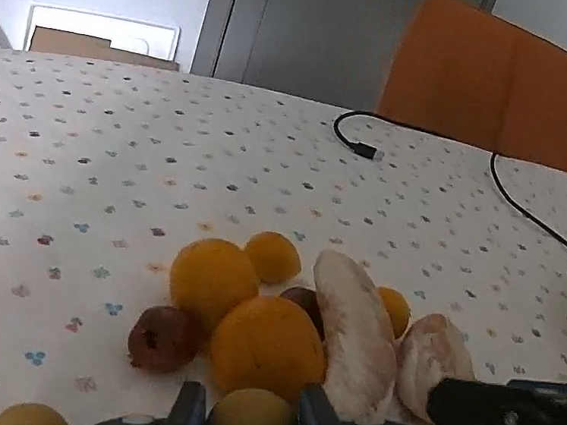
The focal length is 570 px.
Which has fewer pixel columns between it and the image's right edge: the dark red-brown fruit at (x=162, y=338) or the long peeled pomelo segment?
the long peeled pomelo segment
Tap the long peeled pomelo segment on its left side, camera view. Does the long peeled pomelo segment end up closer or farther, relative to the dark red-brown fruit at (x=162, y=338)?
farther
